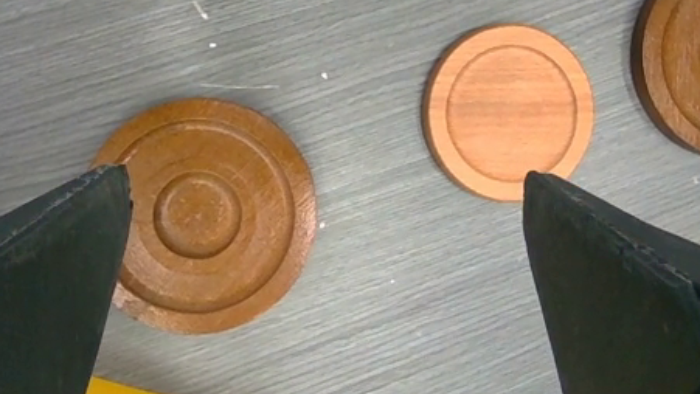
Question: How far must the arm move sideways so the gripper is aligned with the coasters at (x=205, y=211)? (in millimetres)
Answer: 58 mm left, roughly.

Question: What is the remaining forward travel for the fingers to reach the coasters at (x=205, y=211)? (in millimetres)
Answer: 81 mm forward.

